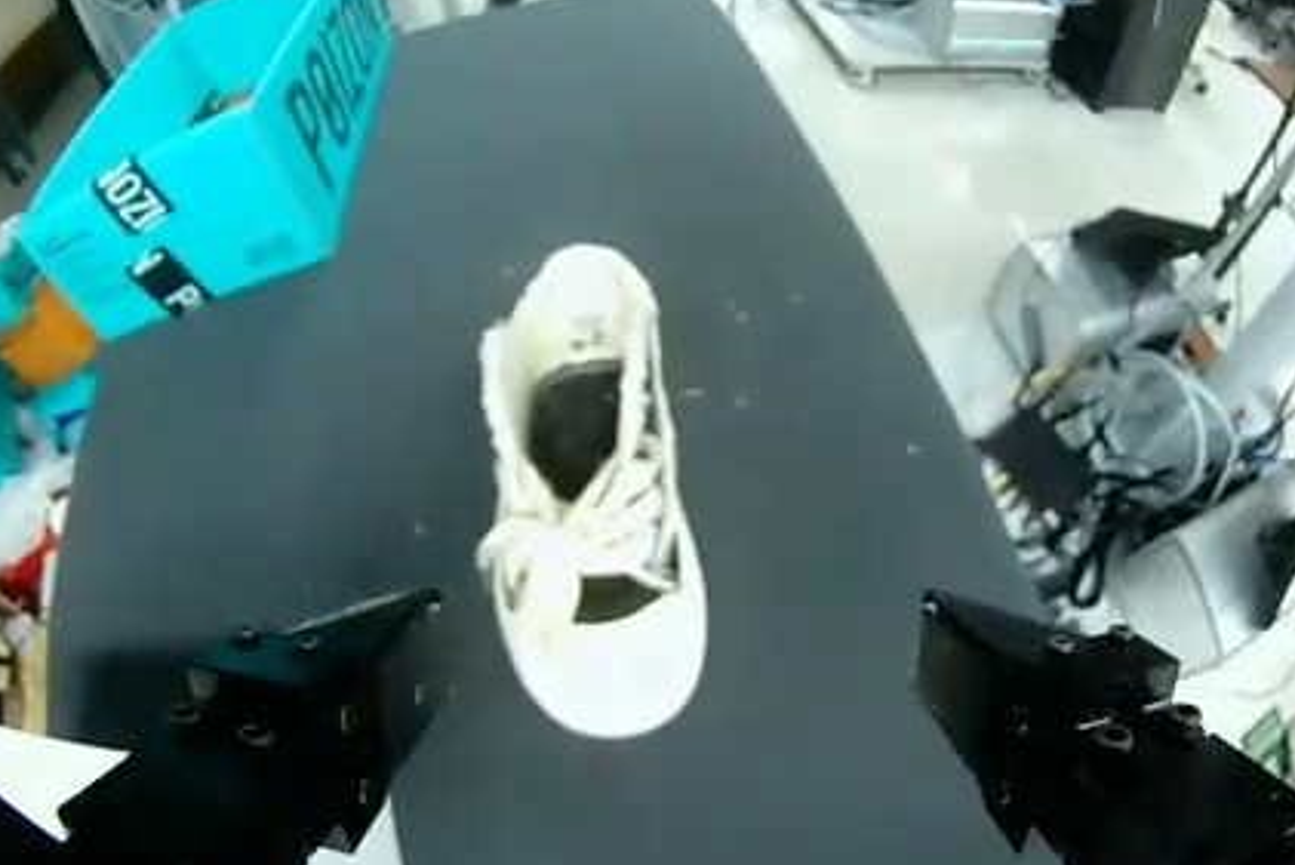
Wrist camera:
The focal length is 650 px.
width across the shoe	7.9 centimetres.
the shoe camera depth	25.8 centimetres.
